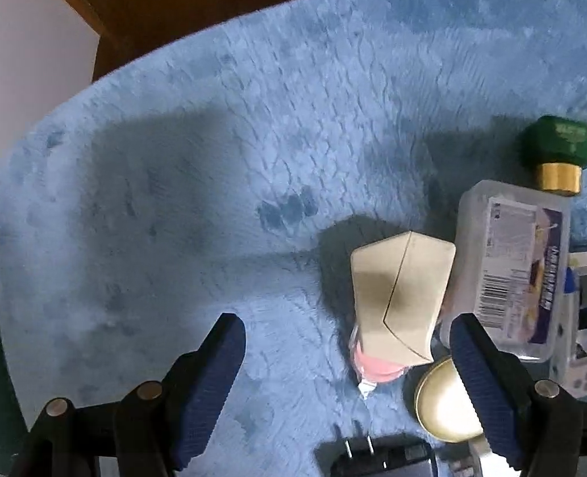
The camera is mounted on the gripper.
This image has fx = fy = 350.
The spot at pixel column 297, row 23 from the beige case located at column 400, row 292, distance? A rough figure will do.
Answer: 0.19 m
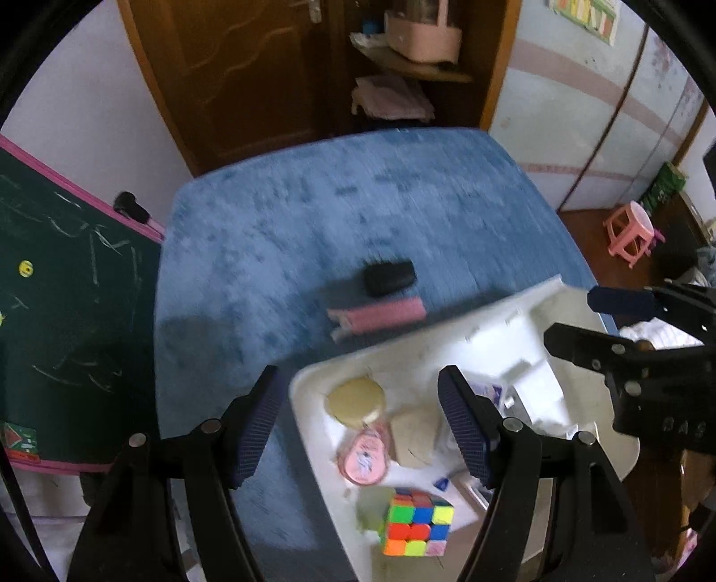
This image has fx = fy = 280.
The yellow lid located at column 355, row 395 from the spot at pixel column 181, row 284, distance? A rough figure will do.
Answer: 0.28 m
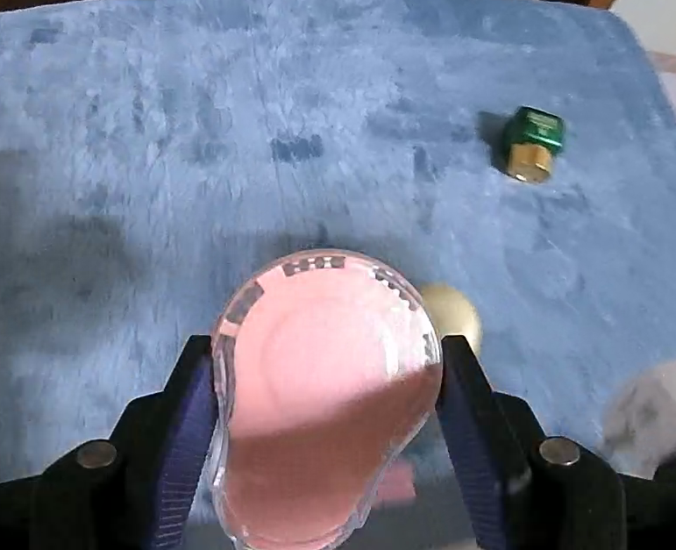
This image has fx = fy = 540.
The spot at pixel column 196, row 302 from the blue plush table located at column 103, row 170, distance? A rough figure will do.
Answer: 0.11 m
